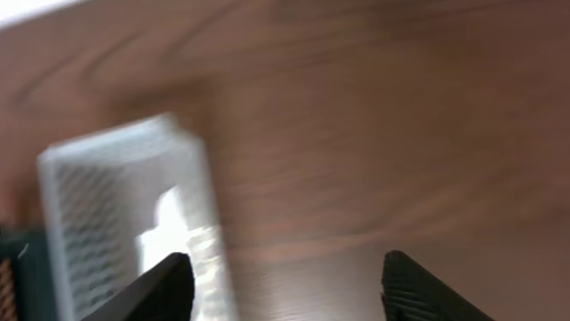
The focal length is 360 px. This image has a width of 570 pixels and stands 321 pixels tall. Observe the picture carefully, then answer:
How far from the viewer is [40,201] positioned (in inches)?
16.47

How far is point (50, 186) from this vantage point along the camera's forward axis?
31.5 cm

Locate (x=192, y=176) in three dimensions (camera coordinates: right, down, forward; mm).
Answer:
(-100, 16, 389)

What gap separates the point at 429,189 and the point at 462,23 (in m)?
0.17

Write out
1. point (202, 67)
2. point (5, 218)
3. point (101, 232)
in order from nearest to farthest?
point (101, 232) < point (202, 67) < point (5, 218)

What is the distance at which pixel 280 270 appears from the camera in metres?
0.37

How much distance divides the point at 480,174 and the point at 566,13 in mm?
176

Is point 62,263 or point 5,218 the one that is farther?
point 5,218

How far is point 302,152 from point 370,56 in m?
0.12

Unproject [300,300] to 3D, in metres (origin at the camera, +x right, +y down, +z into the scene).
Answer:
(0.016, 0.140, 0.365)

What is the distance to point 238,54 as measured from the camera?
392 mm

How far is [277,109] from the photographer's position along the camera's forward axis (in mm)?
381

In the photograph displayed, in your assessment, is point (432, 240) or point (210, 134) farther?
point (210, 134)

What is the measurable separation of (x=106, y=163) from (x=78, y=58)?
144 mm

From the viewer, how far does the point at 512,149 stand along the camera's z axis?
34.3 centimetres

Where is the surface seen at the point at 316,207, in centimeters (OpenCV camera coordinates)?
(3.2, 4.7, 36.9)

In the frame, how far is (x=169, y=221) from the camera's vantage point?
390mm

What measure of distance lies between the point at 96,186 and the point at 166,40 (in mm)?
178

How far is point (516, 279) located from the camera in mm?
336

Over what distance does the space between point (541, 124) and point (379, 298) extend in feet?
0.74

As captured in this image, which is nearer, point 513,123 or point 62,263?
point 62,263

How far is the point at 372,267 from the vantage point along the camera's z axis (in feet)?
1.17

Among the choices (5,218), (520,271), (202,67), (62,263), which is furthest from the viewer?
(5,218)
